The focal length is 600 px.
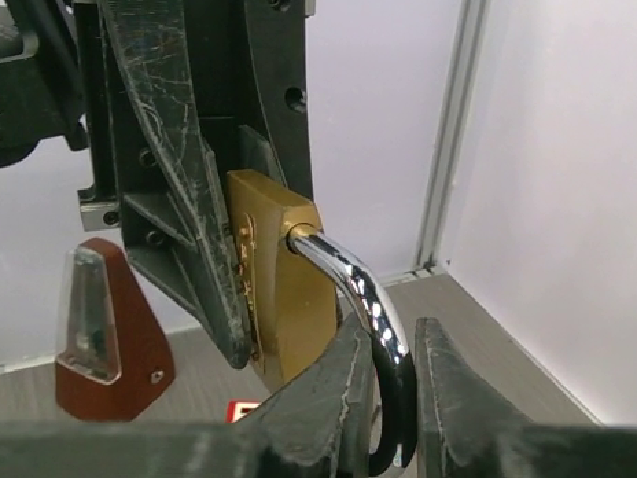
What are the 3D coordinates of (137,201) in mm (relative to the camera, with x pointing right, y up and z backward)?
(-52, 11, -185)

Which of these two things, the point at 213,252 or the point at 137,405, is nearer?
the point at 213,252

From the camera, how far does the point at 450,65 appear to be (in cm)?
86.3

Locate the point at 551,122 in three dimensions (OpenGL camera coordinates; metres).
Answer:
(0.286, 0.143, -0.700)

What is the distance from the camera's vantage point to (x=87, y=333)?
0.62 metres

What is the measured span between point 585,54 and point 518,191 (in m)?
0.20

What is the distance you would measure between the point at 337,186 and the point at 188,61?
28.58 inches

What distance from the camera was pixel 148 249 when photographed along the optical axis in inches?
7.70

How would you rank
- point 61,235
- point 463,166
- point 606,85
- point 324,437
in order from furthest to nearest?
1. point 463,166
2. point 61,235
3. point 606,85
4. point 324,437

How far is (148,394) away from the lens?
2.302ft

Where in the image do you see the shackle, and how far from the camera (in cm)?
[358, 289], 13.0 cm

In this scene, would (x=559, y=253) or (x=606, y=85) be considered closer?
(x=606, y=85)

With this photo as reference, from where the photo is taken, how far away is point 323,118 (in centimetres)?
83.3

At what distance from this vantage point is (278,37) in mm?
197

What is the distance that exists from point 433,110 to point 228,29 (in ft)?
2.47

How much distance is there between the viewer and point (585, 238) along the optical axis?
0.68 metres

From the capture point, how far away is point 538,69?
0.70 m

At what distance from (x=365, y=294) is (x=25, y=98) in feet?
0.64
